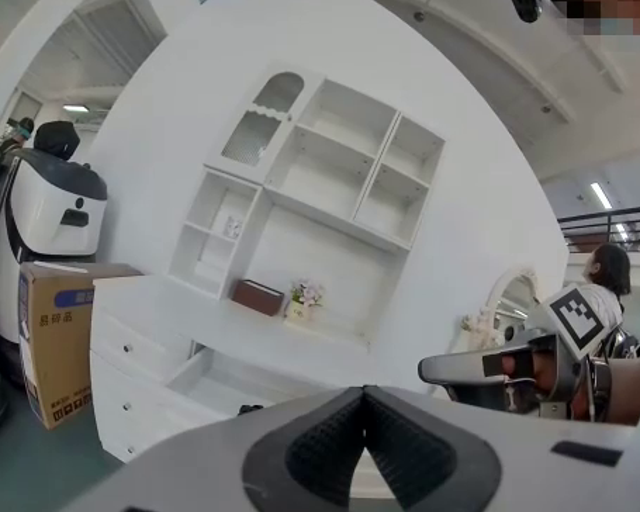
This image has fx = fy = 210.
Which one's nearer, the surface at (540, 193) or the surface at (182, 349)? The surface at (182, 349).
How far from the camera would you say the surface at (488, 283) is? 113.1cm.
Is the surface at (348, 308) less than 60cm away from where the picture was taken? Nope.
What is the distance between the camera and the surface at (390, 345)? 109.8cm.
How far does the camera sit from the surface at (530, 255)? 115.2cm.
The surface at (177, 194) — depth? 112.8cm.
